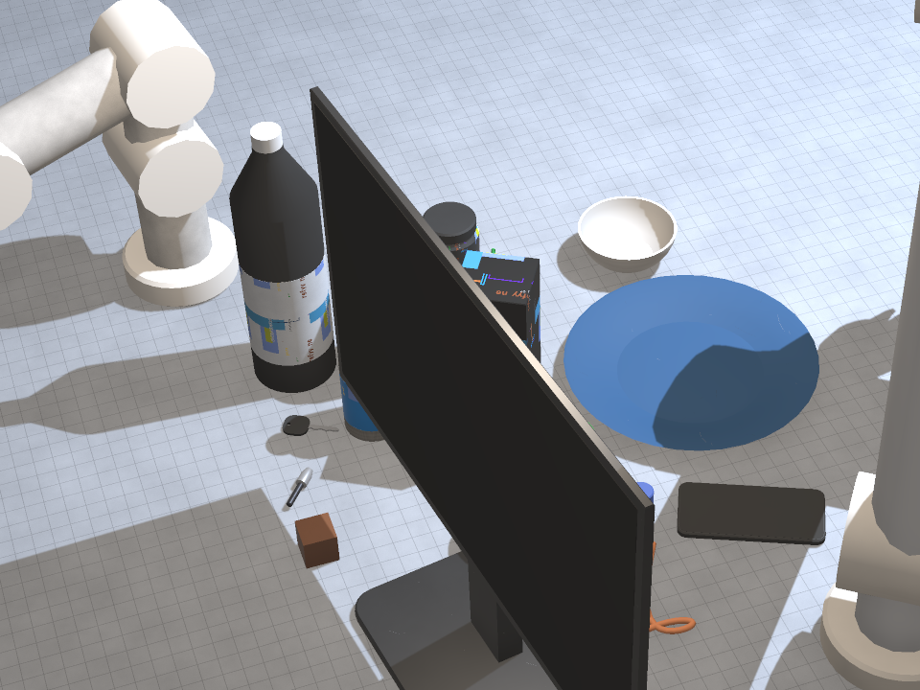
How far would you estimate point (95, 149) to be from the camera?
244.4 centimetres

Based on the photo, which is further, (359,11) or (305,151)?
(359,11)

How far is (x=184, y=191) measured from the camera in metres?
2.136

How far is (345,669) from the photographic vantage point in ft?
6.095

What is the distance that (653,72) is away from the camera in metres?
2.518

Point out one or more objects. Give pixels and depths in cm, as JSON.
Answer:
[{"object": "plug", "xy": [300, 484], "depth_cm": 201.7}, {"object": "bowl", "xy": [627, 233], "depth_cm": 228.2}]

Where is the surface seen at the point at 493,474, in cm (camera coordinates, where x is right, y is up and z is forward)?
(2.7, -10.5, 163.7)

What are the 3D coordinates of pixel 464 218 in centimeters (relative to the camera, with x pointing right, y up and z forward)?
(0.5, 13.5, 214.2)

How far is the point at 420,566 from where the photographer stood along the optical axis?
194.4cm

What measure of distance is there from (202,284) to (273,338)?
0.580 ft

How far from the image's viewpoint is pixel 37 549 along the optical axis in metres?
1.978

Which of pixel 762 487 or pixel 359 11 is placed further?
pixel 359 11

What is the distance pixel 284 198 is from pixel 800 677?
0.666m

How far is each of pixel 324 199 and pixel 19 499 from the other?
484 mm

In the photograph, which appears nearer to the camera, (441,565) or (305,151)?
(441,565)

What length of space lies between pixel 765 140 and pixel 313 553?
82.2cm

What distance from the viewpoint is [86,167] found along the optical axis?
2.419 meters

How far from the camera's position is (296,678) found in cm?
185.2
